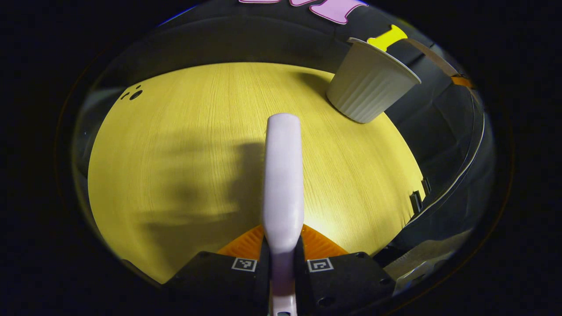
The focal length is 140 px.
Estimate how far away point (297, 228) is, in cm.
10.9
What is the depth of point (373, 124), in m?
0.377
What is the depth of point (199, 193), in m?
0.180
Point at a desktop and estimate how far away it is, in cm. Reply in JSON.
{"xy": [175, 131], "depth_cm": 20.8}
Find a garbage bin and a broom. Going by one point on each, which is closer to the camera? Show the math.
Garbage bin: at (368, 86), depth: about 23.4 cm
Broom: at (282, 175), depth: about 12.7 cm
Compare the depths: 12.7 < 23.4
Answer: broom
